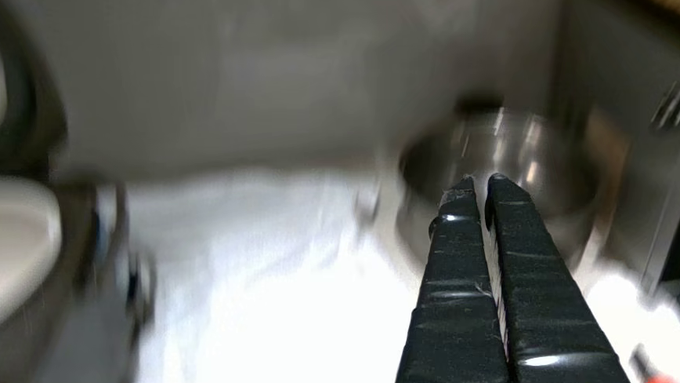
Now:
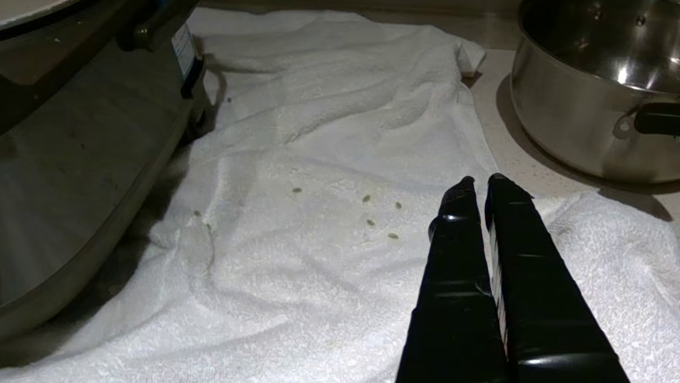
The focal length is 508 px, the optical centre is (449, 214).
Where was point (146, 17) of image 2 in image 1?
[91, 266]
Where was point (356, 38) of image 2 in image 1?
[266, 198]
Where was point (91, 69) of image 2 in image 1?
[58, 333]
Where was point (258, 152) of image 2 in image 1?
[201, 334]
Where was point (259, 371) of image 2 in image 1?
out of view
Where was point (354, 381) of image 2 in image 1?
out of view
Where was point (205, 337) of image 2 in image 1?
out of view
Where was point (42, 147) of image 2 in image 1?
out of view
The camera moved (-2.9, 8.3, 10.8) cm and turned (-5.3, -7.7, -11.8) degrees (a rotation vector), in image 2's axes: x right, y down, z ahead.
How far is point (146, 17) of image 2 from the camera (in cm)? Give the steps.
Same point in image 1: (91, 266)
Lens distortion: small
Without the rotation = (91, 266) rotated by (5.3, 7.7, 11.8) degrees = (186, 155)
Disparity in y = 155 - 17 = 138 px
Pixels from centre = 155 - 214 = -59 px
Depth = (focal length × move down - pixels from centre × move ahead) / disparity = (508 × 8.3 - (-59) × 10.8) / 138 = (4216.4 - (-637.2)) / 138 = 4853.6 / 138 = 35.2 cm
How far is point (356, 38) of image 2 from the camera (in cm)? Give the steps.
Same point in image 1: (266, 198)
Lens distortion: small
Without the rotation = (266, 198) rotated by (5.3, 7.7, 11.8) degrees = (350, 123)
Disparity in y = 123 - 38 = 85 px
Pixels from centre = 123 - 214 = -91 px
Depth = (focal length × move down - pixels from centre × move ahead) / disparity = (508 × 8.3 - (-91) × 10.8) / 85 = (4216.4 - (-982.8)) / 85 = 5199.2 / 85 = 61.2 cm
